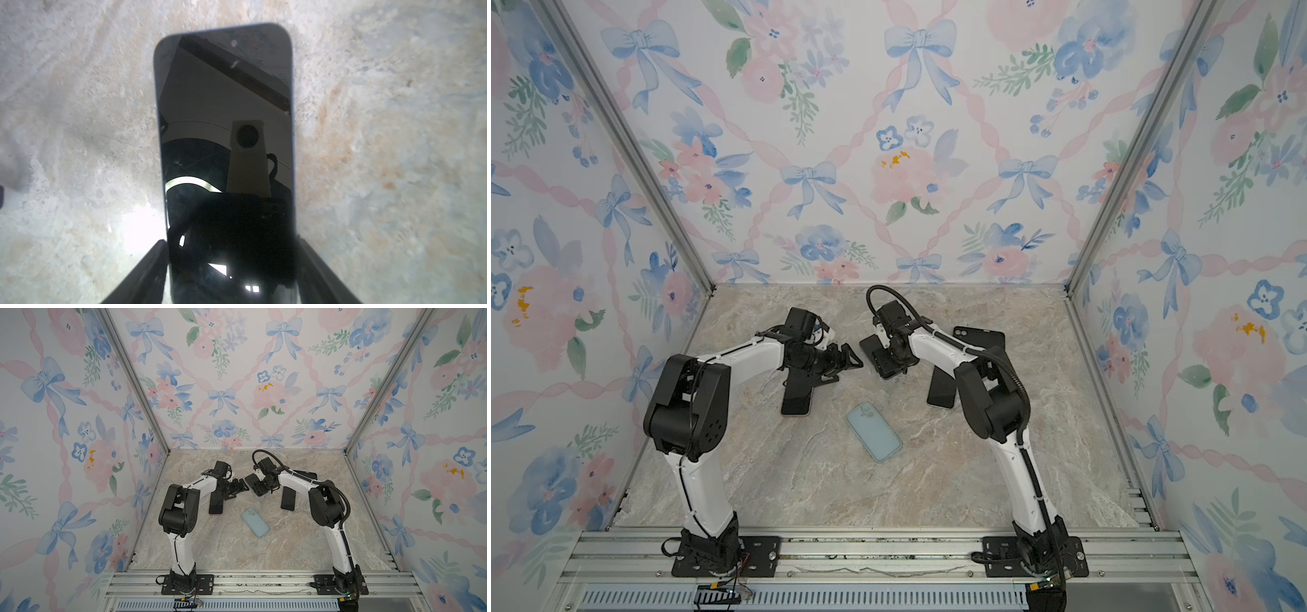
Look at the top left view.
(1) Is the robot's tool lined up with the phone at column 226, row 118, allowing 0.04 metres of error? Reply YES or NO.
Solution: NO.
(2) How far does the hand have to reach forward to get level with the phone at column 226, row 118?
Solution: 25 millimetres.
